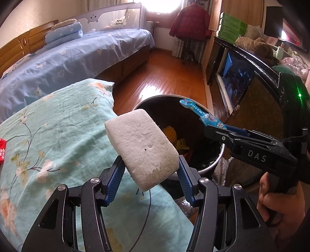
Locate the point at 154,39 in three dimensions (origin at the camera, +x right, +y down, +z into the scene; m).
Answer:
(0.104, -1.783, 1.948)

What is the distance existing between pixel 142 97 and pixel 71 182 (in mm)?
955

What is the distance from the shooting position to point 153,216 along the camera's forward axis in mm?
108

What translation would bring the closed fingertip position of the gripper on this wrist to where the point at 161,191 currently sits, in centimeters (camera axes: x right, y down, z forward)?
(1.7, 5.1, 1.4)

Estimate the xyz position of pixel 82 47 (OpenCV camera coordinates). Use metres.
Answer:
(-0.376, -0.455, 0.487)

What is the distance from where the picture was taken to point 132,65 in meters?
1.133

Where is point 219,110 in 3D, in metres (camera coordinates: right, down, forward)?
(0.452, -0.108, 0.670)

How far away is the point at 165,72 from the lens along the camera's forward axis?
1.422 metres

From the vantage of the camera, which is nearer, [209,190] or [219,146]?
[209,190]

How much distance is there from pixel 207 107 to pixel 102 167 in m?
1.062

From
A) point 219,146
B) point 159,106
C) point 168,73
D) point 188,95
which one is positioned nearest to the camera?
point 219,146

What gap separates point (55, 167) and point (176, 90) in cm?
118.0

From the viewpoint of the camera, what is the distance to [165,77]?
1.325m

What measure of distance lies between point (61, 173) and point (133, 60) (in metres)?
1.233

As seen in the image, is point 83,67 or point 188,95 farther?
point 188,95

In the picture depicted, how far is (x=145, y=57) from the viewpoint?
1.395 meters

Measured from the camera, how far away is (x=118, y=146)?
103 millimetres

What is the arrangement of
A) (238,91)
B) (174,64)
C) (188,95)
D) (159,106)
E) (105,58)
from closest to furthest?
1. (159,106)
2. (238,91)
3. (105,58)
4. (188,95)
5. (174,64)

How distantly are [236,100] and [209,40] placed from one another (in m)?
1.337

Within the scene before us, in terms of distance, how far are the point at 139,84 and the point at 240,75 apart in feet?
3.053

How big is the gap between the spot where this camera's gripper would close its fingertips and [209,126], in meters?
0.095

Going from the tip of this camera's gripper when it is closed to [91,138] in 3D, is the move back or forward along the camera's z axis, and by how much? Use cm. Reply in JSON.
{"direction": "forward", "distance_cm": 3.3}

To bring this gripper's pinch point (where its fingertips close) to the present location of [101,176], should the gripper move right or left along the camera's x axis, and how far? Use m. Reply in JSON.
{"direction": "left", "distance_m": 0.036}

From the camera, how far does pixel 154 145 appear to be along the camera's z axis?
0.108 meters

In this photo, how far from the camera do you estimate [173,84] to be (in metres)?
1.225

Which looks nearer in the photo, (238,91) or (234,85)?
(238,91)

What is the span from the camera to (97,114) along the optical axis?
0.648 feet
